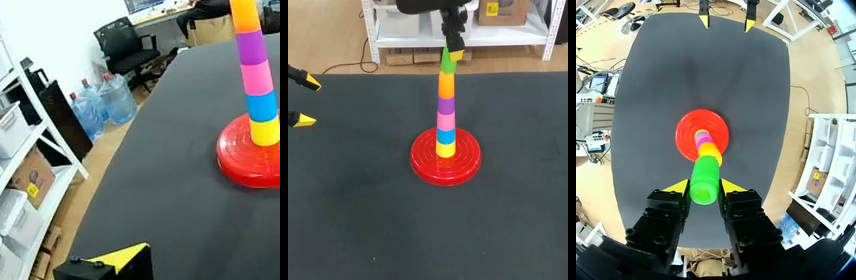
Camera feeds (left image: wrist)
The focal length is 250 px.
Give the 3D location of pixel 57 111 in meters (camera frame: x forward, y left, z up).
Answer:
(1.997, 0.707, 0.233)

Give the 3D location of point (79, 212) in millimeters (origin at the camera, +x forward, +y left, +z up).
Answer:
(1687, 454, -479)

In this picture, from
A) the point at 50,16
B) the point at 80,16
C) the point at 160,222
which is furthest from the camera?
the point at 80,16

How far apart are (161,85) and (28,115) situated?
137.9 centimetres

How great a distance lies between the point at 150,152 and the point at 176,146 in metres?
0.057

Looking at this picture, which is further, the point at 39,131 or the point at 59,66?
the point at 59,66

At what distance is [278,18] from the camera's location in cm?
227.5

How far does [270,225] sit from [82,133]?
2.103 metres

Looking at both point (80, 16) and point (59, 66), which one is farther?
point (80, 16)

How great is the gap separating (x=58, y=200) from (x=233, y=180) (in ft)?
4.990

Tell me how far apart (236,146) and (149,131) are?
241 mm

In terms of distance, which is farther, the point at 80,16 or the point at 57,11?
the point at 80,16

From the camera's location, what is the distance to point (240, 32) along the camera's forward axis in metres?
0.270

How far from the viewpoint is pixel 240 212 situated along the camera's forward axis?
307 mm

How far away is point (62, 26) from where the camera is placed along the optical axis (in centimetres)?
237.0

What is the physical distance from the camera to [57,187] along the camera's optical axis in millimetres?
1746

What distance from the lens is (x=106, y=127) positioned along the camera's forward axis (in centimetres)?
254.4

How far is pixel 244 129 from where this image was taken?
0.400 m

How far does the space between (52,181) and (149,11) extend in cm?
235.9

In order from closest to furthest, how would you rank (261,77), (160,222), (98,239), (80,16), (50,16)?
(261,77), (160,222), (98,239), (50,16), (80,16)

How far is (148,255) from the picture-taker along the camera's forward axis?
0.369ft

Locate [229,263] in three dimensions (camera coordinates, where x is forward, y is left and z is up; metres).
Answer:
(0.258, -0.098, -0.150)

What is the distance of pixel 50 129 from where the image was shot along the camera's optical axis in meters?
1.708
